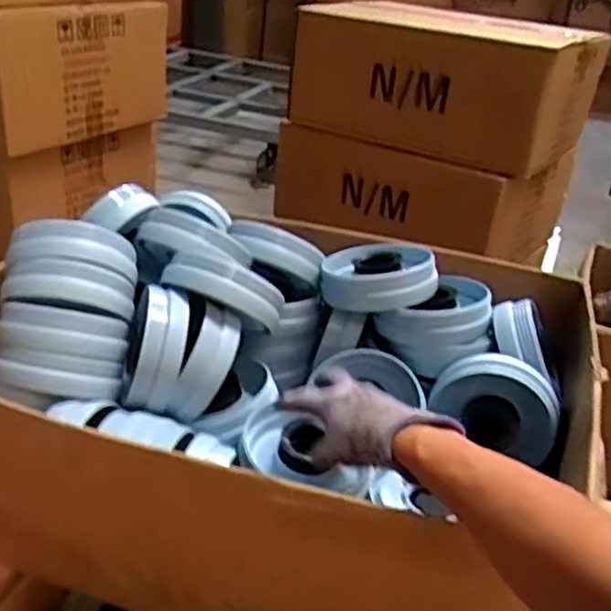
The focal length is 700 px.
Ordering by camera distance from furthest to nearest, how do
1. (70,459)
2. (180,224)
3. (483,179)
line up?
(483,179), (180,224), (70,459)

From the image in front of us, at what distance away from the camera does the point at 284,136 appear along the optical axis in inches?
72.02

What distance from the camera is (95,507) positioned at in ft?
1.967

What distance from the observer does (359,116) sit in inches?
66.83

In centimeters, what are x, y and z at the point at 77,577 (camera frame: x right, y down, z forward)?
(-22.4, 26.8, 66.3)

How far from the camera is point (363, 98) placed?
1682 mm

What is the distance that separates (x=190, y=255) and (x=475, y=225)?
0.966 m

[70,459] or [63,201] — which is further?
[63,201]

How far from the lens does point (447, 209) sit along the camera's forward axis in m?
1.603

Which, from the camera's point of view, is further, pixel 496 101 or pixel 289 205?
pixel 289 205

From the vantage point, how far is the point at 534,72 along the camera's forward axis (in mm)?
1484

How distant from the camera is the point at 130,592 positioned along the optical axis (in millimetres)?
640

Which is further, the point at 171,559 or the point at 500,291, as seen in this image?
the point at 500,291

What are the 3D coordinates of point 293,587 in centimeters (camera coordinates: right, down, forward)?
(-1.0, 24.0, 58.2)

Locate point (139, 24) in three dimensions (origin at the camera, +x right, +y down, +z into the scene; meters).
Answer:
(-0.365, -0.615, 1.567)

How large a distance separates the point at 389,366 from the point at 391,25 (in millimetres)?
1081

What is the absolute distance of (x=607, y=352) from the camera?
54.07 inches

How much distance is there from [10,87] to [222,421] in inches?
35.88

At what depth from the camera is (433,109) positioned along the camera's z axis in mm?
1606

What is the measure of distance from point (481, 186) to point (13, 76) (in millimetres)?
958

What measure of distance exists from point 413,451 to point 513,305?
1.272ft

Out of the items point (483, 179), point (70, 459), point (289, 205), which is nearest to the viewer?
point (70, 459)

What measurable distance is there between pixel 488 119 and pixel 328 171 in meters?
0.416
